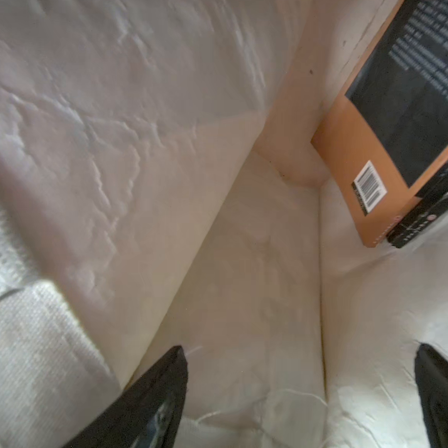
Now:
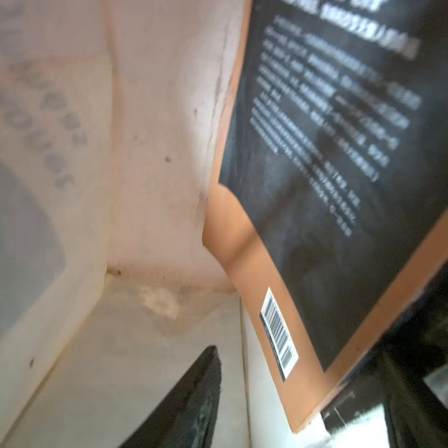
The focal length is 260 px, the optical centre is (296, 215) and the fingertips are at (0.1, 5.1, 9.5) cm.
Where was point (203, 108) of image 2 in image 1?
[350, 41]
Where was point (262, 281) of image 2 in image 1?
[363, 158]
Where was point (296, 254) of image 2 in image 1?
[404, 129]
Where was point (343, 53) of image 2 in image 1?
out of view
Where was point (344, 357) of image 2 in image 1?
[429, 170]
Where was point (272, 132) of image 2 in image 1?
[407, 58]
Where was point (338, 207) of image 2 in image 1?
out of view
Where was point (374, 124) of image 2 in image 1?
out of view
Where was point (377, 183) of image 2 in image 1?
out of view
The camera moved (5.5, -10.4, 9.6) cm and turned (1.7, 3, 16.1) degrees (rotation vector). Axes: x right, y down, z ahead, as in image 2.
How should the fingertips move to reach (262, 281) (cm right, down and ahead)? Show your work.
In image 1: (363, 158)
Lens distortion: small, but non-square pixels can throw off triangulation
Depth by eye: about 15.1 cm
Right of the camera: about -1.9 cm
Down from the camera: about 3.6 cm
Offset = (right, down, depth) - fingertips = (-1.9, 3.6, 15.1) - (0.1, 5.1, 9.5) = (-2.0, -1.5, 5.6) cm
Between the fingers? no
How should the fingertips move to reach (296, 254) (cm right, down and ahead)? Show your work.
In image 1: (404, 129)
Lens distortion: small, but non-square pixels can throw off triangulation
Depth by eye: about 11.9 cm
Right of the camera = (x - centre x) * depth / focal length = (296 - 296) * 11.9 / 260 = 0.0 cm
Down from the camera = (y - centre y) * depth / focal length = (254 - 215) * 11.9 / 260 = 1.8 cm
Offset = (right, down, depth) - fingertips = (0.0, 1.8, 11.9) - (0.1, 5.1, 9.5) = (-0.1, -3.3, 2.4) cm
Between the fingers? no
